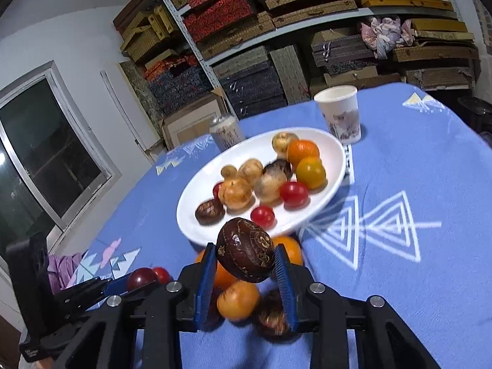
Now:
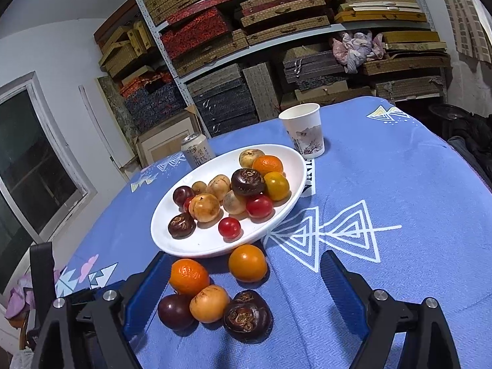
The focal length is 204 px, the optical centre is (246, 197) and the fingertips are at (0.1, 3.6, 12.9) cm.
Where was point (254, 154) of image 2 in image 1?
[288, 137]
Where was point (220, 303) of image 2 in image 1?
[250, 301]
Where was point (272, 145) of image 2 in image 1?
[307, 129]
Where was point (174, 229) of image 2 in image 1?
[201, 215]
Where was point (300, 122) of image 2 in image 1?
[337, 105]
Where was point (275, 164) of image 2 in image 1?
[311, 149]
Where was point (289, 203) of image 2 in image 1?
[329, 193]
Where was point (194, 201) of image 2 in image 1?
[224, 186]
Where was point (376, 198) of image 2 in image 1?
[416, 191]
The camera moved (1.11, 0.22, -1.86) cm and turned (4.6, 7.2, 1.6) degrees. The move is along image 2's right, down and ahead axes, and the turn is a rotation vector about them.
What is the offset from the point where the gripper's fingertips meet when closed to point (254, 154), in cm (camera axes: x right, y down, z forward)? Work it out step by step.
Match in image 1: (288, 137)
Lens distortion: small
Without the rotation = (288, 137) rotated by (-4.6, -7.2, -1.6) degrees = (260, 155)
Shift in x = 260 - 254 = 6 px, too small to triangulate
Estimated depth ≈ 34.1 cm
Right of the camera = (x - centre x) * depth / focal length = (254 - 246) * 34.1 / 204 = 1.3 cm
Down from the camera = (y - centre y) * depth / focal length = (154 - 197) * 34.1 / 204 = -7.2 cm
Offset = (right, down, depth) - fingertips = (1.3, -7.2, 34.1) - (0.1, 3.6, 12.9) = (1.2, -10.8, 21.2) cm
Between the fingers? no
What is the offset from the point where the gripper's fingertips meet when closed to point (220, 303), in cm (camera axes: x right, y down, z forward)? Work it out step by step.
Match in image 1: (250, 301)
Lens distortion: too large to triangulate
Estimated depth ≈ 16.3 cm
Right of the camera ≈ -2.4 cm
Down from the camera ≈ 9.4 cm
Offset = (right, down, depth) - fingertips = (-2.4, 9.4, 16.3) - (0.1, 3.6, 12.9) = (-2.5, 5.8, 3.4) cm
Between the fingers? no
